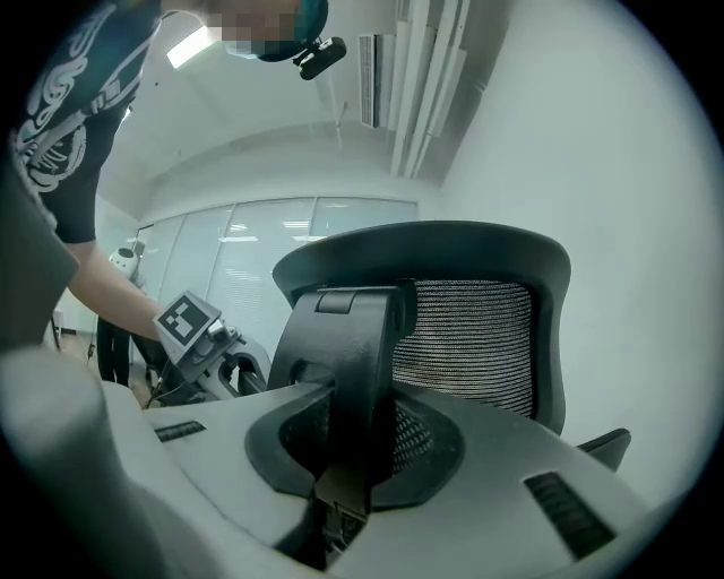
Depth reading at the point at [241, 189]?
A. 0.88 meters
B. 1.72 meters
B.
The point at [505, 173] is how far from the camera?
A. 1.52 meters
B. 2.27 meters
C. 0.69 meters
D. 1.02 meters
C.
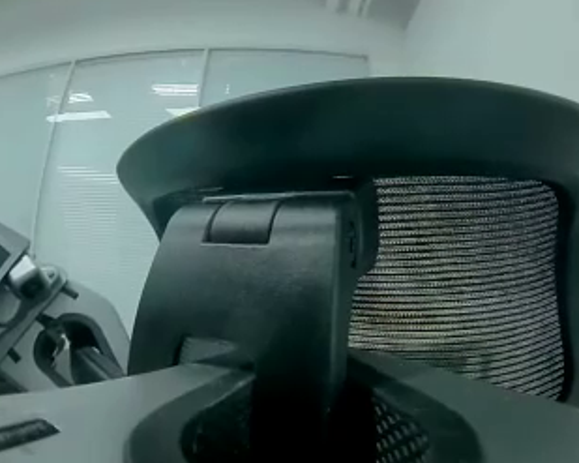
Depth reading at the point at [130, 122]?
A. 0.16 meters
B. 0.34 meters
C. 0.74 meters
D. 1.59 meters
D.
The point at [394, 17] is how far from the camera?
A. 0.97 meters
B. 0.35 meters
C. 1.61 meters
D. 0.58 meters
C.
